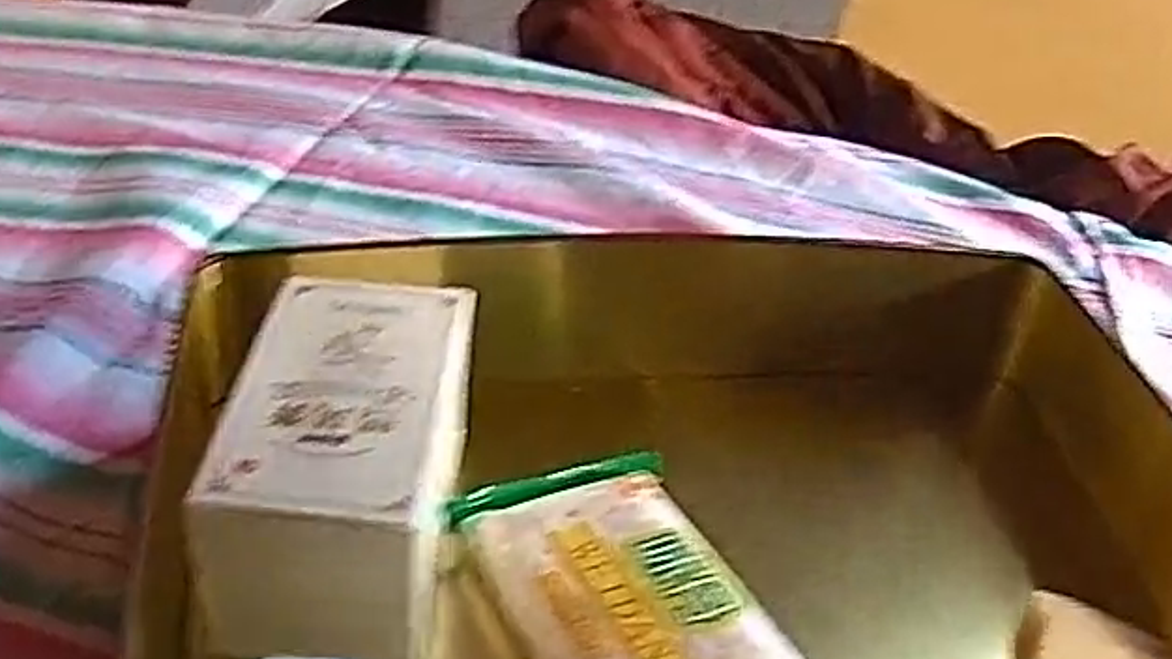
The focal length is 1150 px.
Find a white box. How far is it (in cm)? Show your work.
Position in the image: (315, 502)
Edge pixels: (203, 456), (453, 484)
Apparent size = sqrt((453 - 203)**2 + (484 - 456)**2) = 252 px
Real size ~ 5.8 cm
Distance from the camera = focal length * real size / apparent size = 1150 * 5.8 / 252 = 26.5 cm
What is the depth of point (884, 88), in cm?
61.0
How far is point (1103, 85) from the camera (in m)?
0.934
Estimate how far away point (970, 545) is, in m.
0.330
